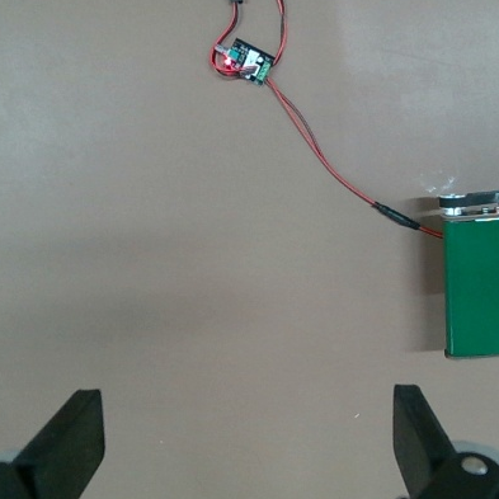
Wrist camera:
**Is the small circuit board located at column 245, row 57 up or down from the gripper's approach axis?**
It's up.

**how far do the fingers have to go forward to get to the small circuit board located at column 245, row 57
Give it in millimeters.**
Around 401 millimeters forward.

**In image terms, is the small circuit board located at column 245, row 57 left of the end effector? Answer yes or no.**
yes

